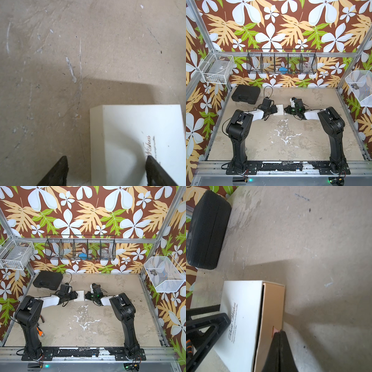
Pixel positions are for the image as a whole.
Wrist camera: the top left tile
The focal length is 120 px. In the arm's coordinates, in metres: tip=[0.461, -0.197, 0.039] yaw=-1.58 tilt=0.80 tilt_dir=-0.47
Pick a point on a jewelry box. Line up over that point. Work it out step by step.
Jewelry box: pixel (122, 130)
Spot straight below the gripper: (108, 163)
Offset right in the image ~ 0.007 m
Offset up in the image ~ 0.024 m
Image right, in the arm's axes = (cos(yaw), sin(yaw)) = (cos(-1.58), sin(-1.58)) = (-0.009, -1.000)
Image up, in the arm's axes = (-sin(yaw), cos(yaw)) = (1.000, -0.009)
Move = offset right * image right + offset up * image up = 0.007 * (-0.009, -1.000) + 0.024 * (1.000, -0.009) = (0.024, -0.007) m
Goal = tip + move = (0.461, -0.197) + (0.024, -0.007) = (0.485, -0.204) m
Distance to move = sqrt(0.024**2 + (-0.007)**2) = 0.025 m
Already lined up (within 0.02 m)? 0.025 >= 0.02, so no
